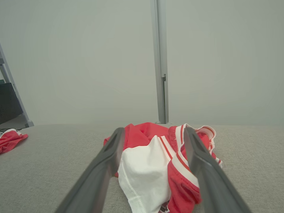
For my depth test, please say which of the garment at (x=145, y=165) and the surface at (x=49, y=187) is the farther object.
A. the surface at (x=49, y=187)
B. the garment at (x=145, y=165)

A. the surface at (x=49, y=187)

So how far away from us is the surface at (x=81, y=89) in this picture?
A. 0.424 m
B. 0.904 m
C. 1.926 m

B. 0.904 m

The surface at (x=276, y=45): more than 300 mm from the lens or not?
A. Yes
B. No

A. Yes

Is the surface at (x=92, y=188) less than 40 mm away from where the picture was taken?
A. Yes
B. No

B. No

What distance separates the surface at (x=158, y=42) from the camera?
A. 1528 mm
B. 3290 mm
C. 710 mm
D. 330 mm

C. 710 mm

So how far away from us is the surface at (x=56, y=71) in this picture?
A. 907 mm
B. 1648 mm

A. 907 mm

